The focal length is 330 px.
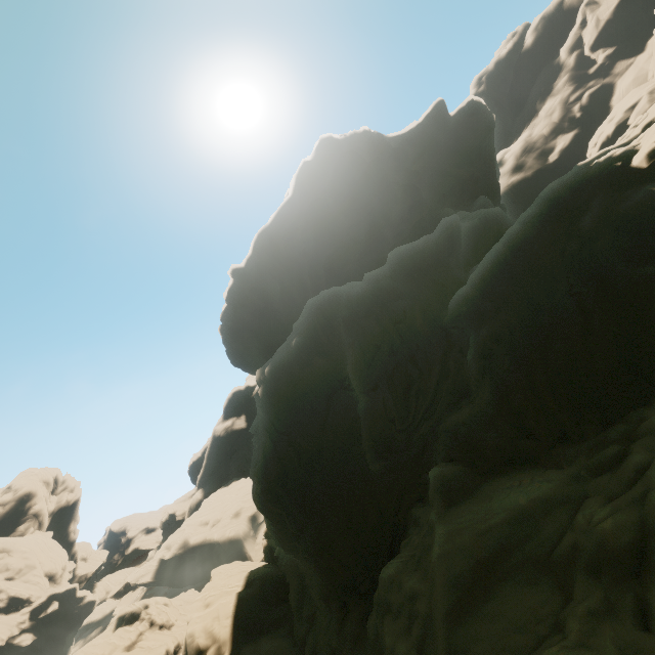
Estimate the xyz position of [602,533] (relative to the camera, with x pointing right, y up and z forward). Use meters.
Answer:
(7.97, -5.98, 9.50)

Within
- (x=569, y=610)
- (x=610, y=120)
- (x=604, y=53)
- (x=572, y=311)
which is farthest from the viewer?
(x=604, y=53)

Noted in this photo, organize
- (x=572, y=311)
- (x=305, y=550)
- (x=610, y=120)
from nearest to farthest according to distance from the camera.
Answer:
(x=572, y=311) → (x=305, y=550) → (x=610, y=120)

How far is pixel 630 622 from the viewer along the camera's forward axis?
785 centimetres

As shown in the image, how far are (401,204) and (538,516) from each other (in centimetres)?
3549

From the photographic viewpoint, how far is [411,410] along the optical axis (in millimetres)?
17844

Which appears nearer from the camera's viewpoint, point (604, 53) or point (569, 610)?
point (569, 610)

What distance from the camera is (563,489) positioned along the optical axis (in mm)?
11891

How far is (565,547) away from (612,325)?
8873mm

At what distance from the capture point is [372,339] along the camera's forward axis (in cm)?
1872

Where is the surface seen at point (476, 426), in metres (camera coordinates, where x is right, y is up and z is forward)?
(7.64, -5.07, 16.80)

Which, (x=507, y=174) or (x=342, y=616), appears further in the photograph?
(x=507, y=174)

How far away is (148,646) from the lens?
3809cm

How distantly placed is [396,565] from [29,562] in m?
91.1

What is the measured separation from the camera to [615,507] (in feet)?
32.5

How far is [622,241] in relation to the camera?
41.0ft

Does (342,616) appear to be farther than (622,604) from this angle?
Yes

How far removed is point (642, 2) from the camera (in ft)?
180

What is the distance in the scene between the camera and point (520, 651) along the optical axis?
8.84 metres

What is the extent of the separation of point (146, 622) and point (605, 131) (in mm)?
98370

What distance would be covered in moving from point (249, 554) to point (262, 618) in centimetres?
4587

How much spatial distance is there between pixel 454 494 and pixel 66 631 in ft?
279

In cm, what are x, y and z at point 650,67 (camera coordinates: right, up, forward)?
(5170, 4170, 5244)
